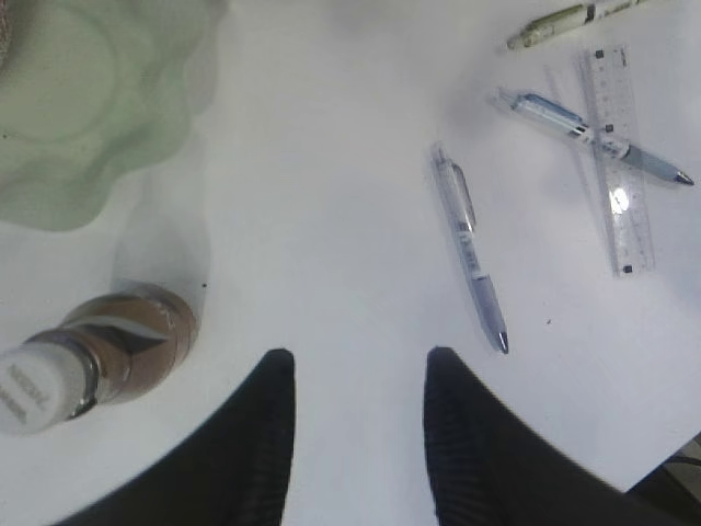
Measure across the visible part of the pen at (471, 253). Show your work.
Actual size ≈ 14.0 cm
Opposite edges: (440, 146), (497, 344)
Apparent size = sqrt((497 - 440)^2 + (344 - 146)^2) = 206 px
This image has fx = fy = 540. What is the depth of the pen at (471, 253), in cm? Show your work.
Depth = focal length * actual size / apparent size = 540 * 14.0 / 206 = 36.7 cm
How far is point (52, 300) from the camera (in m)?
0.35
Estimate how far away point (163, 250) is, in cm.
35.2
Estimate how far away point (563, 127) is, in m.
0.37
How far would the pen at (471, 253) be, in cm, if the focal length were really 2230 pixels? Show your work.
Depth = focal length * actual size / apparent size = 2230 * 14.0 / 206 = 151.6 cm
